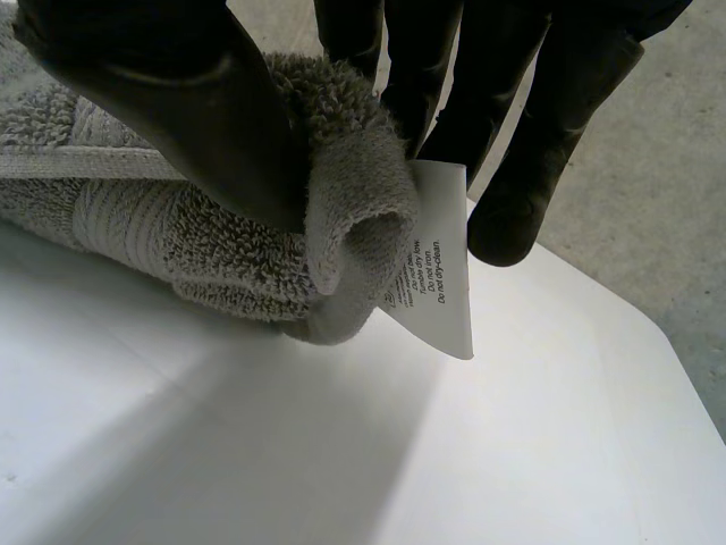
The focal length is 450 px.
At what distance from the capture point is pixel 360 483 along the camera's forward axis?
0.17m

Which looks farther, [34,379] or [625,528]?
[625,528]

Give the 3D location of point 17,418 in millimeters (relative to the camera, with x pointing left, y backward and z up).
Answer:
(101, -131, -44)

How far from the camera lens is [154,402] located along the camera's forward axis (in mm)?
156

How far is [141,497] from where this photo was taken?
0.13m

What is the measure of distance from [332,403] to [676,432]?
1.043ft

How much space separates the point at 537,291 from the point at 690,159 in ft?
0.90

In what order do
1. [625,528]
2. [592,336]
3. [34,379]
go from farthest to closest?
[592,336], [625,528], [34,379]

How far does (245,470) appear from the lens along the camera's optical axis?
15.2cm

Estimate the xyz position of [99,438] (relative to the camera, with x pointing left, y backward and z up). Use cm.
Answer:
(8.0, -13.7, -5.3)

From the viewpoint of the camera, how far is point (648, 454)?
0.986ft

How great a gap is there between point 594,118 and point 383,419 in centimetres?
52.2

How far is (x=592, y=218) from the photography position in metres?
0.59

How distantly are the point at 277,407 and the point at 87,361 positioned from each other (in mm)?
71

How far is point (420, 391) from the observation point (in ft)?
0.77

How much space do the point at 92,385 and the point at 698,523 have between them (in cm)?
33.7

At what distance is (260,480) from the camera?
15.1 centimetres

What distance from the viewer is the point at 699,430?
38.4cm

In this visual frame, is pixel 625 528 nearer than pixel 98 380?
No

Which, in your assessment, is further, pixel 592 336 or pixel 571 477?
pixel 592 336

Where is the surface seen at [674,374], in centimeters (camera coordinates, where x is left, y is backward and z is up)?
(-33.4, -46.9, -11.2)

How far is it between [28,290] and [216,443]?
0.09 metres

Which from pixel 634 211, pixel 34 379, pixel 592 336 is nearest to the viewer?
pixel 34 379
